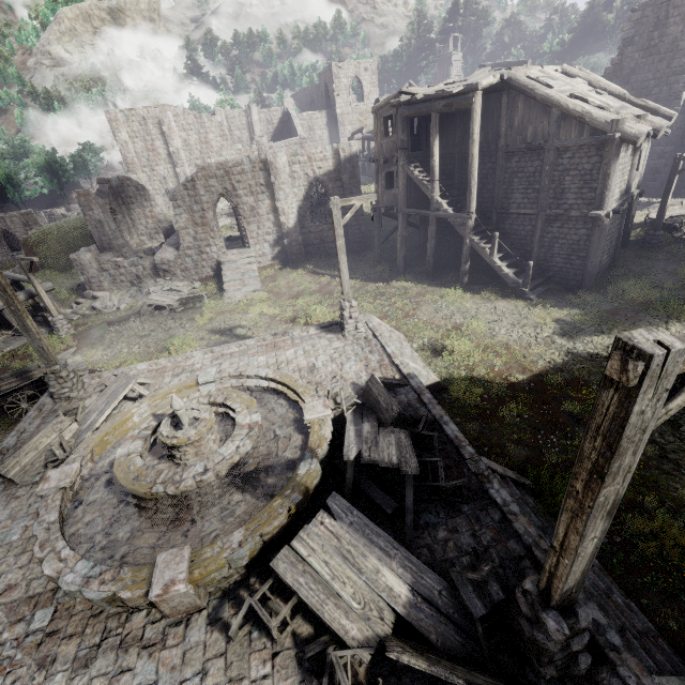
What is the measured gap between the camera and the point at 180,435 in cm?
711

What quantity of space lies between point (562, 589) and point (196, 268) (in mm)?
26725

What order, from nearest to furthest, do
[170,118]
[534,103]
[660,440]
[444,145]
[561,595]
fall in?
[561,595] < [660,440] < [534,103] < [444,145] < [170,118]

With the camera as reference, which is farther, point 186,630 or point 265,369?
point 265,369

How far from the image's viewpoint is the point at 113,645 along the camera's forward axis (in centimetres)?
532

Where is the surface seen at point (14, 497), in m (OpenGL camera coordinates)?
(-7.81, -3.68, -8.16)

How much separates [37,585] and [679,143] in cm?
3630

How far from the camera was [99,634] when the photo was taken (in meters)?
5.48

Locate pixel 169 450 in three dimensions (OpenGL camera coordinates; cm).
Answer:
(-376, -234, -746)

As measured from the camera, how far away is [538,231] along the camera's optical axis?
17125mm

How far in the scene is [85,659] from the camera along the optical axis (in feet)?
17.1

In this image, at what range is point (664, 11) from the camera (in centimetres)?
2036

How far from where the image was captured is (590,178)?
14898 mm

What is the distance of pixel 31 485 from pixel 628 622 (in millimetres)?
12557

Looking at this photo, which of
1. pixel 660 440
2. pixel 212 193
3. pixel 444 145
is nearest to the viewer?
pixel 660 440

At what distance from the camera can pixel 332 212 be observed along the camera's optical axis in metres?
11.0

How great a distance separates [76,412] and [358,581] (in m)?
9.81

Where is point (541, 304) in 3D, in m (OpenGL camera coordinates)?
(9.24, 1.77, -15.95)

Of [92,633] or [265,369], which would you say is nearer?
[92,633]

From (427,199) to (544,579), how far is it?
21.5 metres

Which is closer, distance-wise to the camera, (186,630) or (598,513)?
(598,513)

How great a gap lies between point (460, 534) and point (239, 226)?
24.6m

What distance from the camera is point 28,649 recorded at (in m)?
5.42
